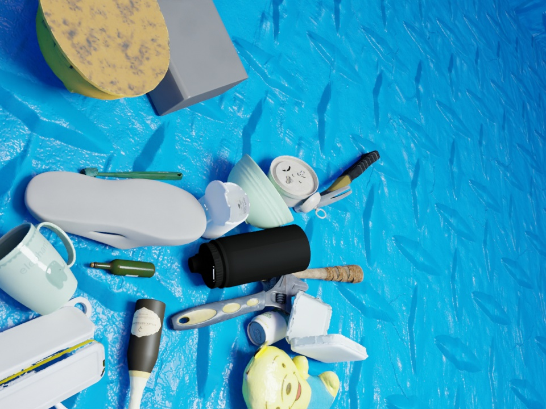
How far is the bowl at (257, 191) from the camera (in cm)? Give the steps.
Opposite edges: (243, 155), (287, 224)
Actual size parallel to the image plane: about 14.9 cm
Size in the image = sqrt((287 - 243)^2 + (224 - 155)^2) = 82 px
Focal length: about 520 px
Depth = focal length * actual size / size in the image = 520 * 14.9 / 82 = 94.5 cm
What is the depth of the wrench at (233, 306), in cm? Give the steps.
Opposite edges: (175, 329), (307, 284)
Actual size parallel to the image plane: about 23.7 cm
Size in the image = sqrt((307 - 175)^2 + (329 - 284)^2) = 139 px
Depth = focal length * actual size / size in the image = 520 * 23.7 / 139 = 88.7 cm
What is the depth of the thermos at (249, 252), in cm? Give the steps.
Opposite edges: (189, 268), (309, 244)
Actual size parallel to the image plane: about 21.1 cm
Size in the image = sqrt((309 - 189)^2 + (268 - 244)^2) = 122 px
Depth = focal length * actual size / size in the image = 520 * 21.1 / 122 = 89.9 cm
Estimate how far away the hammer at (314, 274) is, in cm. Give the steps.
Opposite edges: (263, 281), (363, 273)
Actual size parallel to the image plane: about 20.3 cm
Size in the image = sqrt((363 - 263)^2 + (281 - 273)^2) = 100 px
Depth = focal length * actual size / size in the image = 520 * 20.3 / 100 = 105.6 cm
